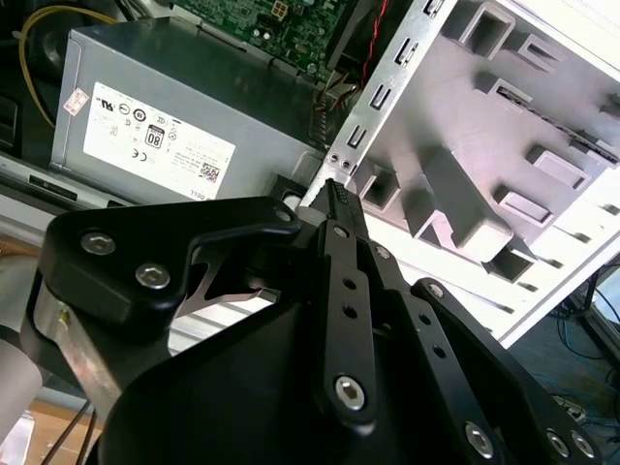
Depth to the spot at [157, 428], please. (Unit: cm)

approximately 5.4 cm

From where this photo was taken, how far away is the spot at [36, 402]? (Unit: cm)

approximately 81.8 cm

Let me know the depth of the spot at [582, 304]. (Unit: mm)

approximately 1128 mm

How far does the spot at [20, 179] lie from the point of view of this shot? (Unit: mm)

approximately 215 mm

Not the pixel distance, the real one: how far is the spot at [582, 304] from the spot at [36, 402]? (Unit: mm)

approximately 1443 mm

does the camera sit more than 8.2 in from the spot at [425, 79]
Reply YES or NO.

YES

